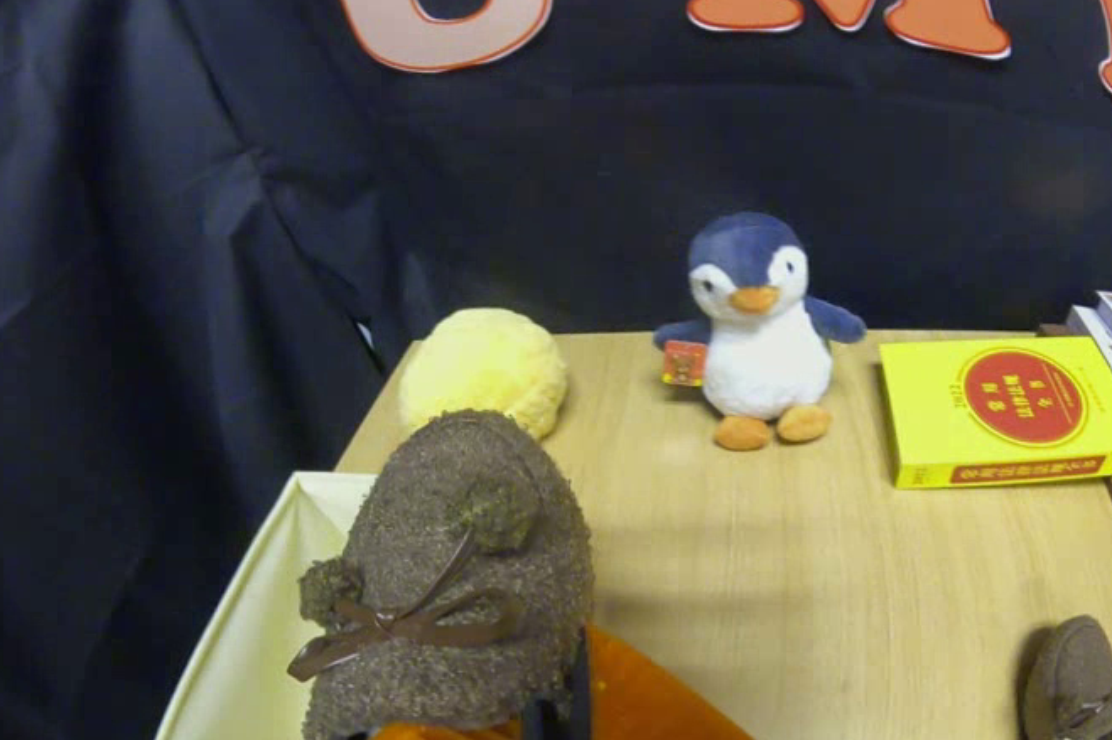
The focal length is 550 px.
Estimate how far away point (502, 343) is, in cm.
49.3
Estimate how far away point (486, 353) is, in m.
0.482
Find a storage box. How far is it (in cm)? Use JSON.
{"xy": [232, 653], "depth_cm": 26.1}
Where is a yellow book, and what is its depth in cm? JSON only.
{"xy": [1008, 407], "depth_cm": 37.7}
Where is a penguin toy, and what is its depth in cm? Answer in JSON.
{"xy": [760, 332], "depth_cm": 43.4}
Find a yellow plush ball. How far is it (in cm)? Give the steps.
Pixel: (485, 366)
Endpoints: (402, 368), (569, 375)
Apparent span = sqrt((569 - 402)**2 + (375 - 368)**2) = 167 px
Real span ~ 15.5 cm
Depth = focal length * real span / apparent span = 550 * 15.5 / 167 = 51.0 cm
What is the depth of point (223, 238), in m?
0.684
